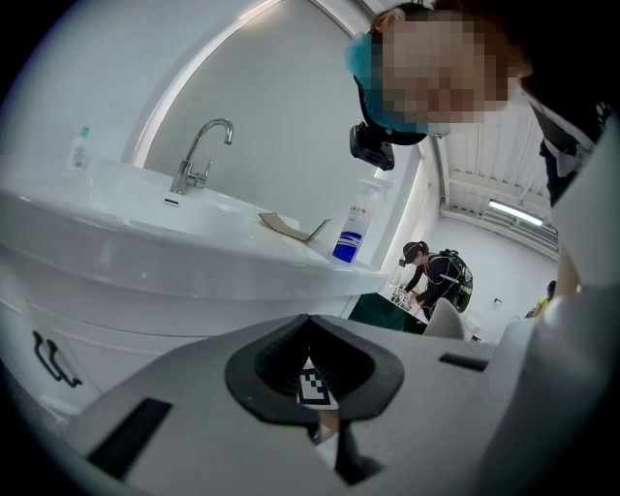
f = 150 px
<question>Pixel (275,190) and the faucet located at (182,176): which of them is farther from the lens?</question>
<answer>Pixel (275,190) is further away.</answer>
<question>Which one is closer to the lens, pixel (257,136) or pixel (176,288), in this image?</question>
<answer>Looks like pixel (176,288).</answer>
<question>Measure the straight-line distance from the faucet located at (182,176) to pixel (302,117).</question>
<answer>Best guess: 0.737 m.</answer>
<question>Please tell me the depth of pixel (216,316) as seen from the camera.</question>
<answer>Its depth is about 0.152 m.</answer>
<question>When you look at this picture and think about how far things are from the camera, which would you say is nearer, pixel (408,181) or pixel (295,272)?</question>
<answer>Pretty sure it's pixel (295,272).</answer>
<question>Give the depth of pixel (302,117) relative to the camera.</question>
<answer>Roughly 0.689 m.</answer>
<question>In the actual world, pixel (216,316) is how far from pixel (176,288)?</question>
<answer>Approximately 0.082 m.</answer>
